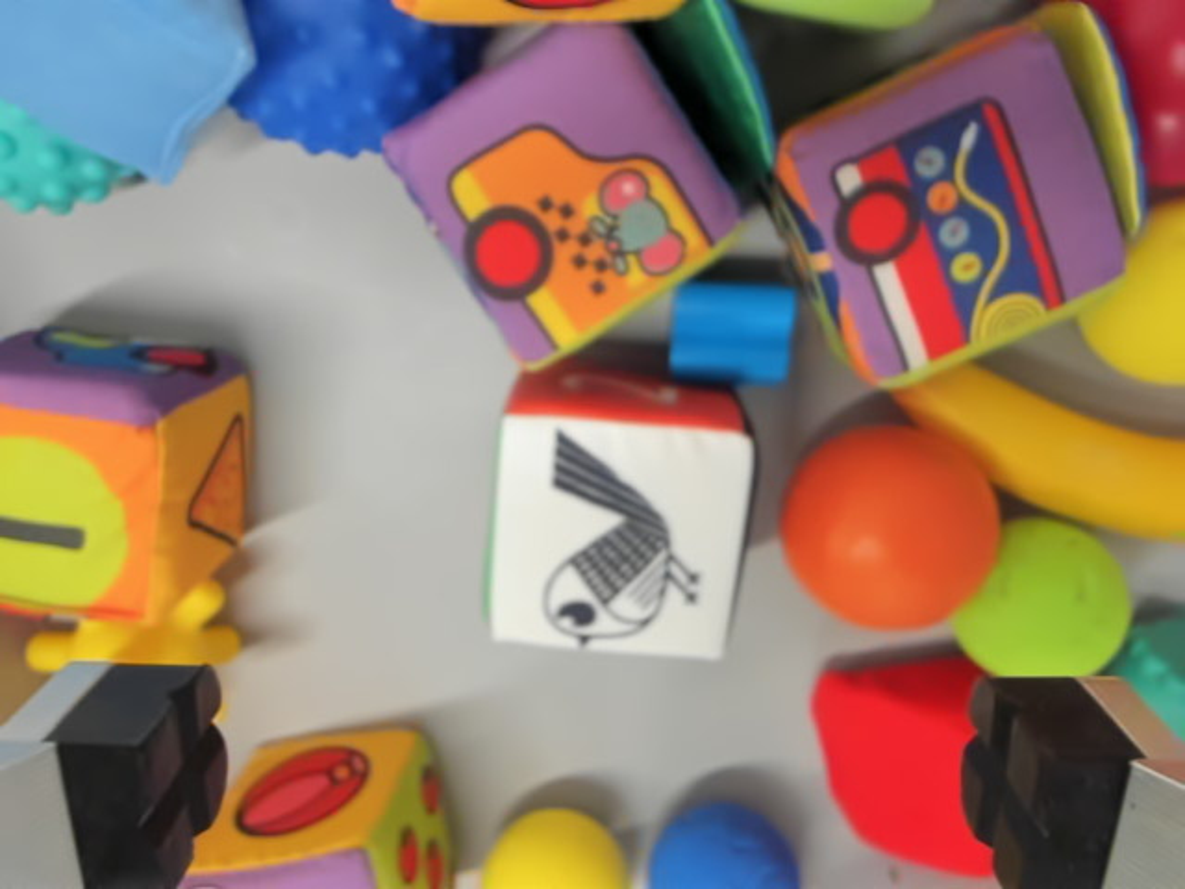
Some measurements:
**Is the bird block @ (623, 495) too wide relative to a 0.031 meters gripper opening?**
Yep.

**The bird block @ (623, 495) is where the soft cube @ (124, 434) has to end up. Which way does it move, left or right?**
Right.

